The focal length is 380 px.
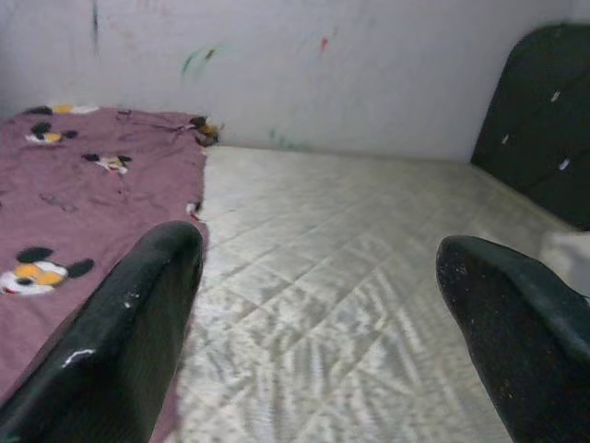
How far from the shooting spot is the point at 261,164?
1217mm

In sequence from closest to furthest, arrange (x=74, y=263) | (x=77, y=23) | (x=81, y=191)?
1. (x=74, y=263)
2. (x=81, y=191)
3. (x=77, y=23)

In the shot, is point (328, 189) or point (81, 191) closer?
point (81, 191)

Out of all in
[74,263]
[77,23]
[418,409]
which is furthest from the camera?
[77,23]

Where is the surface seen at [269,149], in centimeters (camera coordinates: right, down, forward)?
(-10.7, -25.8, 136.4)

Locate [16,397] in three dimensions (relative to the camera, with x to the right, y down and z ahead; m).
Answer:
(-0.039, 0.024, 0.052)

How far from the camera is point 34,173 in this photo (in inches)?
34.53

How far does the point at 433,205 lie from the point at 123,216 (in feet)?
2.81

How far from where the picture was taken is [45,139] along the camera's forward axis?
1018 mm

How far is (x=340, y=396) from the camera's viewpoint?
20.13 inches

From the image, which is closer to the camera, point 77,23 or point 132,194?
point 132,194

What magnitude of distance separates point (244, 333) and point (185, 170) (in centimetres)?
59.6

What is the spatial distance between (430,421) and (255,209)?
0.61m

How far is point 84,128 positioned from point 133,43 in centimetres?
30.4

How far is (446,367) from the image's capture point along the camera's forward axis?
58.2 centimetres

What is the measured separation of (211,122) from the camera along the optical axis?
51.26 inches

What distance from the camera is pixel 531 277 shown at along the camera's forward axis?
0.230 feet

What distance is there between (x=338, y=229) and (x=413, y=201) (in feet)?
1.13

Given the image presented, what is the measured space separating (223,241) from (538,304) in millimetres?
763

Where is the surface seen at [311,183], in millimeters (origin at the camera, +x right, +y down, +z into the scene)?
(37, -115, 1148)

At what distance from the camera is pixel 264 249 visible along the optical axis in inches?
31.37

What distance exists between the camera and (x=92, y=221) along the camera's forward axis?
75.3 cm

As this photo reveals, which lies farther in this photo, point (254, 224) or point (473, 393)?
point (254, 224)
